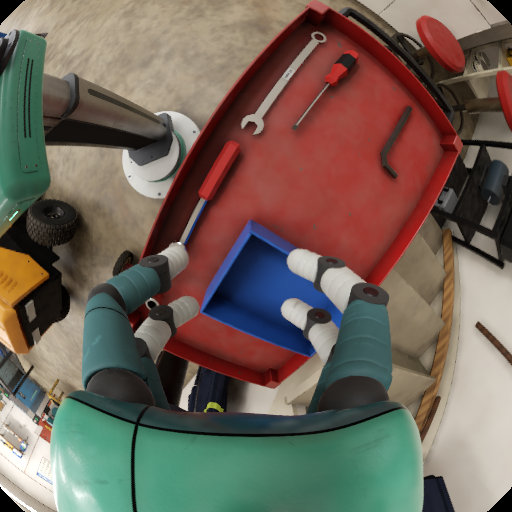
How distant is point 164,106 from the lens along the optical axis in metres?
0.843

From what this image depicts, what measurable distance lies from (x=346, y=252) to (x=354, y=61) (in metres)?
0.355

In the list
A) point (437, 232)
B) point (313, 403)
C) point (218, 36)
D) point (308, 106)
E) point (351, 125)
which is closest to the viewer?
point (313, 403)

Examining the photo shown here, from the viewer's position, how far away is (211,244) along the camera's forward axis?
35.0 cm

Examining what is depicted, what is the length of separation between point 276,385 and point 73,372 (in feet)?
10.515

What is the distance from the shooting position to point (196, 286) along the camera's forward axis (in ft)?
1.252

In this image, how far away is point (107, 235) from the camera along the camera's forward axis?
110.5cm

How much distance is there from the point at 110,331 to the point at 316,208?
0.336 meters

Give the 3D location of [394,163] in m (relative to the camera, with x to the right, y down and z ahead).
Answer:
(0.259, -0.173, 0.301)

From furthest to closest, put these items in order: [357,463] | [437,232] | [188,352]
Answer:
[437,232]
[188,352]
[357,463]

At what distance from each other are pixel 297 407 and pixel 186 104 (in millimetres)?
1397

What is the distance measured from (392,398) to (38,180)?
1.185 metres

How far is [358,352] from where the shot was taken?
4.7cm

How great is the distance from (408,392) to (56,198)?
238.6cm

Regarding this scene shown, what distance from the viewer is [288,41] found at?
8.37 inches

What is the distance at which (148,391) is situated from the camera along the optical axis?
39mm

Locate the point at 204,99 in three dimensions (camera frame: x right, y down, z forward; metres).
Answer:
(-0.269, -0.817, 0.849)

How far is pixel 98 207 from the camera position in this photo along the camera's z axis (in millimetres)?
1030

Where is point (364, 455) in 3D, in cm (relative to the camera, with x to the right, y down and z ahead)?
(1.7, 3.2, 1.9)

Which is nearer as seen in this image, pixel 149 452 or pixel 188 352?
pixel 149 452

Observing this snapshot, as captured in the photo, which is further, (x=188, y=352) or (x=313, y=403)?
(x=188, y=352)

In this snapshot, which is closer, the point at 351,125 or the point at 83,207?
the point at 351,125

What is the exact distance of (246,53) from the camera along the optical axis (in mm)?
742
